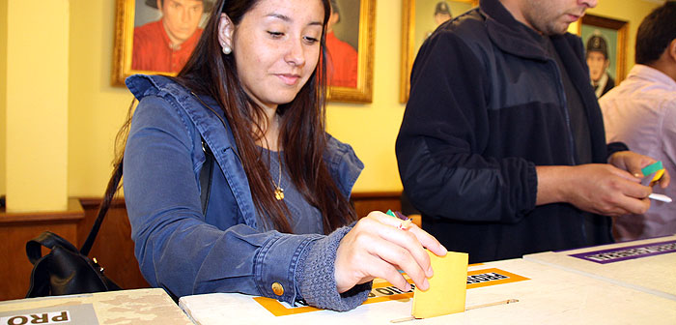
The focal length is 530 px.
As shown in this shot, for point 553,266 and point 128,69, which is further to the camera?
point 128,69

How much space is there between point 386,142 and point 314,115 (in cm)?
226

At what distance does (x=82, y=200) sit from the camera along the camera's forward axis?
282cm

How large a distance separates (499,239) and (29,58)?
2228mm

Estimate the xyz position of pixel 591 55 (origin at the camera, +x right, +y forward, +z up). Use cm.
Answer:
(230, 480, 97)

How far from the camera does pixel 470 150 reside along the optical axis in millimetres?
1501

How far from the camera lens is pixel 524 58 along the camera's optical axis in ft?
5.28

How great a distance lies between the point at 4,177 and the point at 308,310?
2449 millimetres

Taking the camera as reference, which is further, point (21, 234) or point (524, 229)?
point (21, 234)

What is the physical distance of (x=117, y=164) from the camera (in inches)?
48.5

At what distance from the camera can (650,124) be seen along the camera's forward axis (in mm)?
2010

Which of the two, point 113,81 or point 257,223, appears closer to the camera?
point 257,223

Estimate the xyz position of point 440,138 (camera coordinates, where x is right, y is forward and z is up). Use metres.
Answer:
(0.28, 1.45, 0.07)

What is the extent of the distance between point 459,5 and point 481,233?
2.70m

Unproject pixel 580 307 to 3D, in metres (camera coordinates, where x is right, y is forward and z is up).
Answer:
(0.37, 0.81, -0.22)

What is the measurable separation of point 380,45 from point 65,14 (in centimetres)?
195

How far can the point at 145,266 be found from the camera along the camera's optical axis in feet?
3.33

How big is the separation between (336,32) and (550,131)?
2.10 meters

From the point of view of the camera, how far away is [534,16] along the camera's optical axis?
1.64 metres

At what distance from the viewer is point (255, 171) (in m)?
1.24

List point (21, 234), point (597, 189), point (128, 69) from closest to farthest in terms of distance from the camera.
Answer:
point (597, 189) → point (21, 234) → point (128, 69)

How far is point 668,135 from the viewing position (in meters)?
1.97

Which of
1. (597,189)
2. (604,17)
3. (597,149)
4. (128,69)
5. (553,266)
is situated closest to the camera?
(553,266)
